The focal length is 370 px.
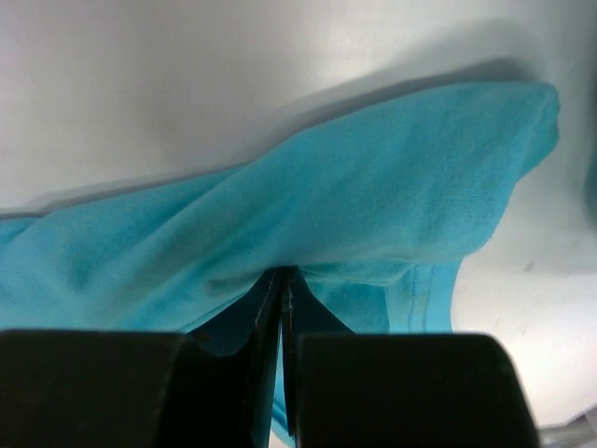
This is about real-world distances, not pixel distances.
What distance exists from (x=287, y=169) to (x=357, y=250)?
3.9cm

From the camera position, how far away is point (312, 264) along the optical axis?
13.5 cm

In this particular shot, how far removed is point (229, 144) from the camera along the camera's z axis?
10.7 centimetres

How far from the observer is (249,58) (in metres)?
0.091

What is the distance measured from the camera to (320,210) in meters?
0.119

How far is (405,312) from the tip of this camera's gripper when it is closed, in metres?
0.065

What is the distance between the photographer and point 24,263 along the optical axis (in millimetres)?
126

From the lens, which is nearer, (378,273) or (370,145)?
(370,145)

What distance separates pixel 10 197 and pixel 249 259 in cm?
7.7

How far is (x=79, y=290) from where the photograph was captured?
132 mm

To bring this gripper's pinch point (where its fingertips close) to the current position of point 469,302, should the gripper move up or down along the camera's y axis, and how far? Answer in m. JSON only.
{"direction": "down", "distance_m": 0.022}

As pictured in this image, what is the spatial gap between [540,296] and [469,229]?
0.112 metres

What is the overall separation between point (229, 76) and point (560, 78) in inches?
3.72

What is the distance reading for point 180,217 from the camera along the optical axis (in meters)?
0.117

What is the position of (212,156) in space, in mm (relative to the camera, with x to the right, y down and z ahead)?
(-26, -22, 110)

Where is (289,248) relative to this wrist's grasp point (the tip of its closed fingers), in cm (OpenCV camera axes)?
(0.3, -1.0, -2.2)

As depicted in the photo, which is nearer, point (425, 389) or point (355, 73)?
point (425, 389)

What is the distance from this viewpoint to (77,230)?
4.68 inches

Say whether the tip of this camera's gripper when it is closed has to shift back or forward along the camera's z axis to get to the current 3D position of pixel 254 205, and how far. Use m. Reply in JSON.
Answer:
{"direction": "back", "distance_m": 0.032}

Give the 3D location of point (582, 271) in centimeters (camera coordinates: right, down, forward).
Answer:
(14.3, 2.1, 18.1)

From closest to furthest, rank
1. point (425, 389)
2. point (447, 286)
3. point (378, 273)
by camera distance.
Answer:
point (425, 389), point (378, 273), point (447, 286)

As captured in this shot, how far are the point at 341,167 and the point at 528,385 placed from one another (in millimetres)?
298

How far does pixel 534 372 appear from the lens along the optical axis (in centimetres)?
27.9

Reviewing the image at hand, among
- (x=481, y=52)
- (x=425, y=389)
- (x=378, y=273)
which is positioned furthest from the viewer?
(x=378, y=273)

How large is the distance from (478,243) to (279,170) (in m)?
0.071

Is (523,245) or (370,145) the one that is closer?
(370,145)

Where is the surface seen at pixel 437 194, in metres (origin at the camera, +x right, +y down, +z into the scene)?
(0.043, -0.011, 0.115)
